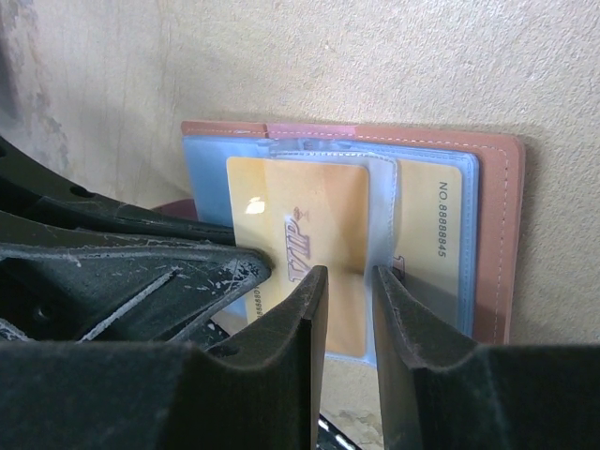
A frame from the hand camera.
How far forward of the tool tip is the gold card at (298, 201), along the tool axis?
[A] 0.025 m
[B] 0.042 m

[A]

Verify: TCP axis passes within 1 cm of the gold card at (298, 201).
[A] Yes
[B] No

[B]

